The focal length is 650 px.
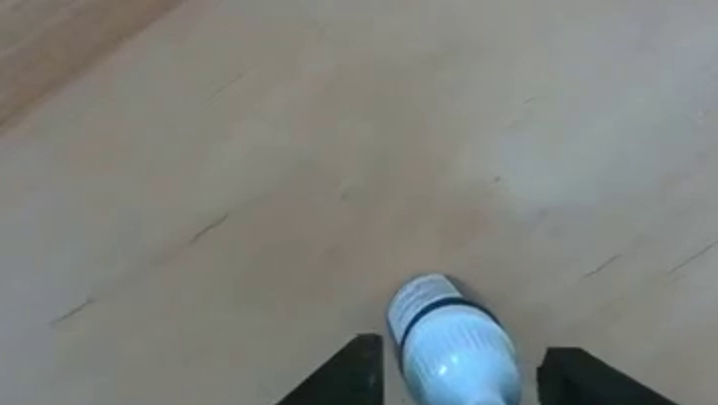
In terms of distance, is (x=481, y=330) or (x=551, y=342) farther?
(x=551, y=342)

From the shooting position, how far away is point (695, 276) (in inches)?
5.10

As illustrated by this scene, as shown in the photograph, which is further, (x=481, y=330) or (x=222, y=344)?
(x=222, y=344)

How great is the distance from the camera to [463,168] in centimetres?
12.5

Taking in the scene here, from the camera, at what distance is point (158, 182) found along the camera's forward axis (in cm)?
12.3

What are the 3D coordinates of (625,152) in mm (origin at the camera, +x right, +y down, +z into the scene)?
(53, -10, 126)

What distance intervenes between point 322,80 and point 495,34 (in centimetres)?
3.4

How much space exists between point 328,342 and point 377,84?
51 millimetres

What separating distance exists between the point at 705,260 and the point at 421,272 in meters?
0.060

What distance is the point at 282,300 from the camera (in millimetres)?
126

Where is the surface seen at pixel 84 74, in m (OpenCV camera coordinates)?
(-0.048, -0.022, 0.121)

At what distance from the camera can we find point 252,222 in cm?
12.5

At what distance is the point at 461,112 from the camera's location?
12.4 centimetres

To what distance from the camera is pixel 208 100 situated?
12.2 cm

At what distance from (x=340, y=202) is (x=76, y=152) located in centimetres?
4.8

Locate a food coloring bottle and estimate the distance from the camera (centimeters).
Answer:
[451, 354], 9.8 centimeters

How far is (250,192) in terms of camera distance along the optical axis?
0.407ft
